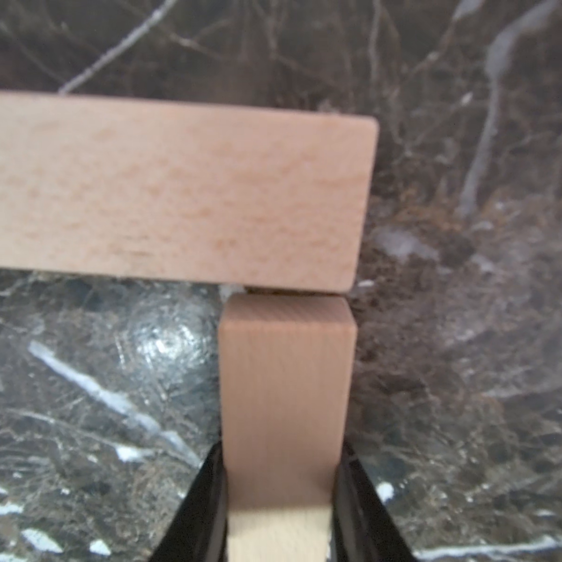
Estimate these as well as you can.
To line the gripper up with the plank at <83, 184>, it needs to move 3.6 cm left.
